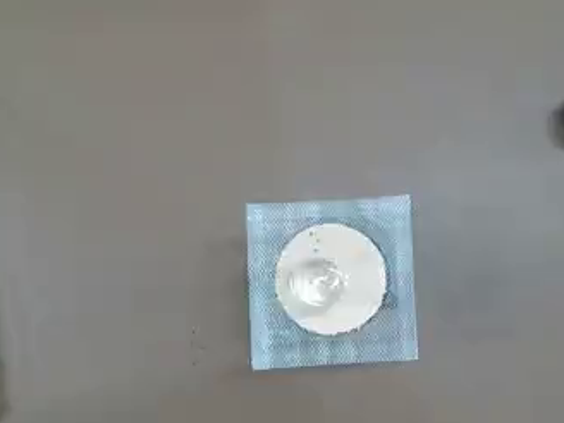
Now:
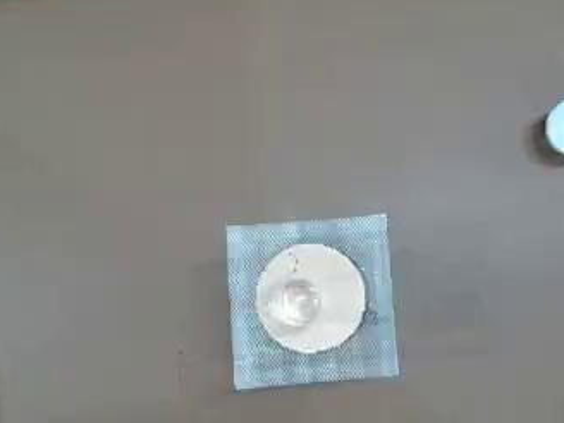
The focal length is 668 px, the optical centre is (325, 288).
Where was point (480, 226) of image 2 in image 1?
[500, 211]
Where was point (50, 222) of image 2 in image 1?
[63, 198]
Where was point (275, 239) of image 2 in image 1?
[296, 219]
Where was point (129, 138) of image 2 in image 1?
[146, 114]
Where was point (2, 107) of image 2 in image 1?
[16, 79]
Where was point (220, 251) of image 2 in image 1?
[238, 230]
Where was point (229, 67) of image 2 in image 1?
[249, 44]
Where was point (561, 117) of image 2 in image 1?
out of view
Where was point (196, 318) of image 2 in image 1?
[210, 299]
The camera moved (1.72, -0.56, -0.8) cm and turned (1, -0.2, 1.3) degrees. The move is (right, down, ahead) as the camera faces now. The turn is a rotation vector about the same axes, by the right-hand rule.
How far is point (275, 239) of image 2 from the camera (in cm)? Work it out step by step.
Match in image 1: (296, 219)
Lens distortion: small
With the camera's turn undone = (296, 219) rotated by (-1, 0.2, -1.3) degrees = (297, 231)
Disparity in x = 297 - 275 = 22 px
Pixels from centre = 297 - 325 = -28 px
Depth = (focal length × move right - pixels from centre × move ahead) / disparity = (668 × 1.72 - (-28) × (-0.8)) / 22 = (1148.96 - 22.4) / 22 = 1126.56 / 22 = 51.2 cm
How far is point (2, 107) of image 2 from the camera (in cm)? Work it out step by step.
Match in image 1: (16, 79)
Lens distortion: small
With the camera's turn undone = (16, 79) rotated by (-1, 0.2, -1.3) degrees = (16, 99)
Disparity in x = 16 - 2 = 14 px
Pixels from centre = 16 - 325 = -309 px
Depth = (focal length × move right - pixels from centre × move ahead) / disparity = (668 × 1.72 - (-309) × (-0.8)) / 14 = (1148.96 - 247.2) / 14 = 901.76 / 14 = 64.4 cm
